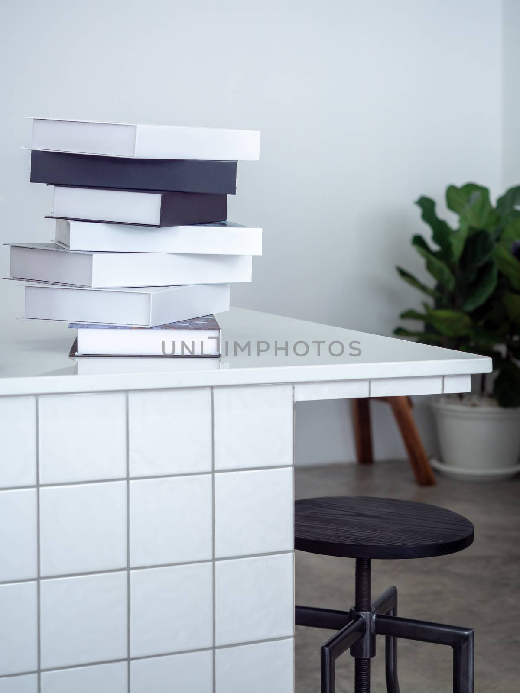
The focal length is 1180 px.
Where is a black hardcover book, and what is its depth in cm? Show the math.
Position in the image: (133, 173)
Endpoints: (30, 166), (235, 179)
Span in pixels = sqrt((235 - 30)**2 + (179 - 166)**2) = 205 px
Physical span ~ 24.5 cm
Depth = focal length * physical span / span in pixels = 1180 * 24.5 / 205 = 141.0 cm
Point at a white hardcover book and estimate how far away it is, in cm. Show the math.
Position in the image: (123, 268)
Endpoints: (11, 264), (250, 272)
Span in pixels = sqrt((250 - 11)**2 + (272 - 264)**2) = 239 px
Physical span ~ 29.0 cm
Depth = focal length * physical span / span in pixels = 1180 * 29.0 / 239 = 143.2 cm
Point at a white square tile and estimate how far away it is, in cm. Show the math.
Position in the image: (83, 620)
Endpoints: (44, 668), (123, 571)
Span in pixels = sqrt((123 - 44)**2 + (668 - 571)**2) = 125 px
Physical span ~ 14.1 cm
Depth = focal length * physical span / span in pixels = 1180 * 14.1 / 125 = 133.1 cm
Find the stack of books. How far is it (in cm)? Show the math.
Position in the image: (137, 235)
Endpoints: (133, 355), (144, 124)
Span in pixels = sqrt((144 - 133)**2 + (355 - 124)**2) = 231 px
Physical span ~ 27.5 cm
Depth = focal length * physical span / span in pixels = 1180 * 27.5 / 231 = 140.5 cm
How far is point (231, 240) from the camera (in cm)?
143.2
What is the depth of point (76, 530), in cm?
132.6
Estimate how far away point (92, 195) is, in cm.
139.9
